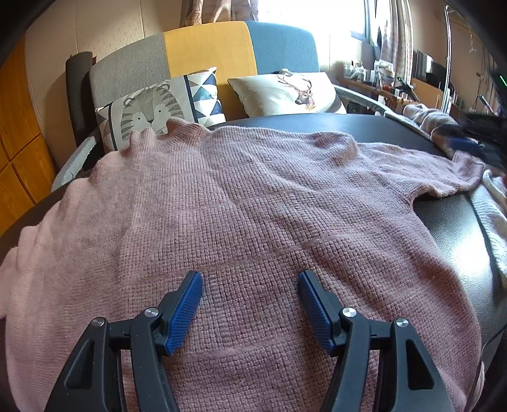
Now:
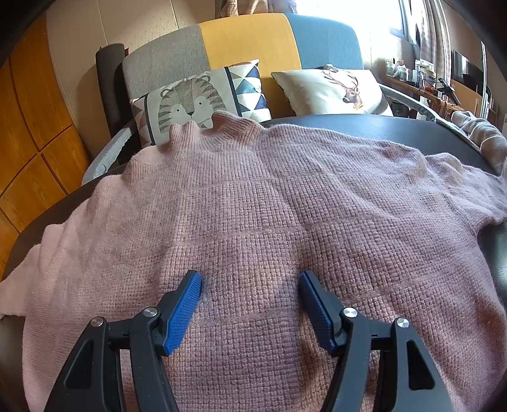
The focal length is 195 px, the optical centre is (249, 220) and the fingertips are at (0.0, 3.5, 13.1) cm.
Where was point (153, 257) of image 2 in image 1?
[115, 237]
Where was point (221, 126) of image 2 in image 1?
[173, 131]
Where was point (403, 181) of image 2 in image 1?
[329, 165]
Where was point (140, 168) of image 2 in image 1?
[105, 170]
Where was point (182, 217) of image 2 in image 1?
[138, 205]
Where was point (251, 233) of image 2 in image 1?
[190, 210]
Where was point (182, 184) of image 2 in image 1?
[138, 180]
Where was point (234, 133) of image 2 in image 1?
[183, 137]
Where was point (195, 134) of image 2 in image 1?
[151, 139]
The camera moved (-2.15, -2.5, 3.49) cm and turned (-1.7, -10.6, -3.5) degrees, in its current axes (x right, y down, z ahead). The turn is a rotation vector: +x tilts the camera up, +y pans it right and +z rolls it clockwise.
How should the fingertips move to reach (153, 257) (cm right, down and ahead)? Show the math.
In image 1: (115, 237)
Lens distortion: large, but it mostly cancels out here
Corrected for the turn = (115, 237) rotated by (1.7, 10.6, 3.5) degrees = (162, 223)
Shift in y = 223 - 257 = -34 px
Pixels from centre = 223 - 220 = 3 px
Depth = (focal length * move down - pixels from centre * move ahead) / shift = (195 * (-2.5) - 3 * 3.49) / (-34) = (-487.5 - 10.47) / (-34) = -497.97 / (-34) = 14.6 cm
Right of the camera: about -8.0 cm
Down from the camera: about 3.1 cm
From the fingertips = (right, down, depth) - fingertips = (-8.0, 3.1, 14.6) - (0.0, 3.5, 13.1) = (-8.0, -0.4, 1.5) cm
Is that point where the fingertips would close? no
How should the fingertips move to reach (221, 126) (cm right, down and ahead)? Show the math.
In image 1: (173, 131)
Lens distortion: too large to triangulate
Estimated depth: about 25.5 cm
Right of the camera: about -4.0 cm
Down from the camera: about -13.5 cm
From the fingertips = (right, down, depth) - fingertips = (-4.0, -13.5, 25.5) - (0.0, 3.5, 13.1) = (-4.0, -17.0, 12.4) cm
Is that point where the fingertips would close? no
